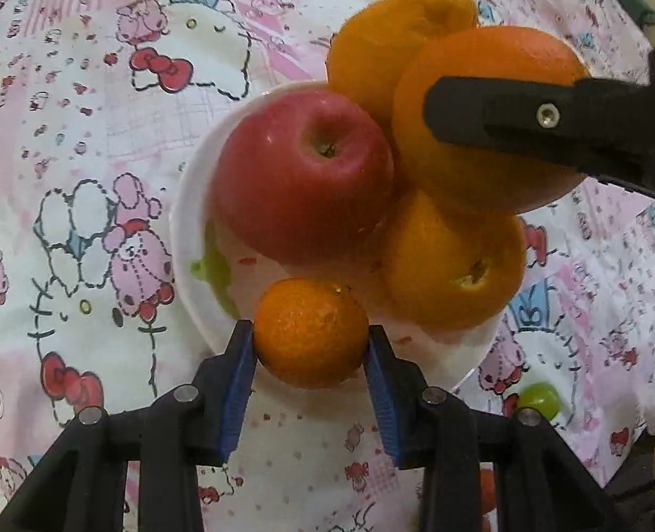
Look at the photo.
From the lens, the surface at <567, 345> is about 8.6 inches away.
From the lens, the small mandarin at pixel <311, 333> is about 4.3 inches away.
From the lens, the orange at pixel <483, 62> is about 2.8 inches away.
From the lens, the white plate at pixel <192, 222> is about 5.8 inches away.
From the lens, the pink cartoon-print cloth at pixel <83, 131> is about 5.9 inches away.
From the lens, the red apple at pixel <302, 174> is about 4.7 inches away.
In this photo, of the small green fruit at pixel <539, 398> and the surface at <234, 303>, the one closer to the camera is the surface at <234, 303>.
